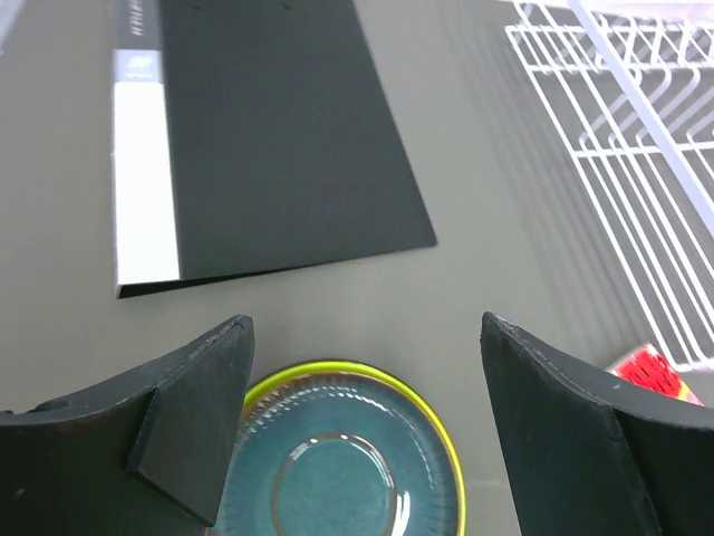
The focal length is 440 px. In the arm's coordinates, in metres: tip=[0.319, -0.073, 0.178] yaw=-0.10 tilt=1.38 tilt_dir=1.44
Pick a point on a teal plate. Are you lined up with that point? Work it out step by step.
Teal plate: at (343, 455)
Going straight down, the gripper lands at: (337, 404)
Error right in the picture ≈ 0.004 m
Error up in the picture ≈ -0.028 m
Picture right, in the arm's axes = (cos(yaw), sin(yaw)) = (cos(-0.10), sin(-0.10)) = (0.995, -0.100)
Picture up, in the arm's axes = (-sin(yaw), cos(yaw)) = (0.100, 0.995)
Move = error right · picture right + error up · picture up = 0.004 · (0.995, -0.100) + (-0.028) · (0.100, 0.995) = (0.001, -0.028) m
Target = tip + move = (0.319, -0.073) + (0.001, -0.028) = (0.320, -0.101) m
Distance to move = √(0.001² + (-0.028)²) = 0.028 m
Lined up (within 0.02 m)? 0.028 ≥ 0.02, so no
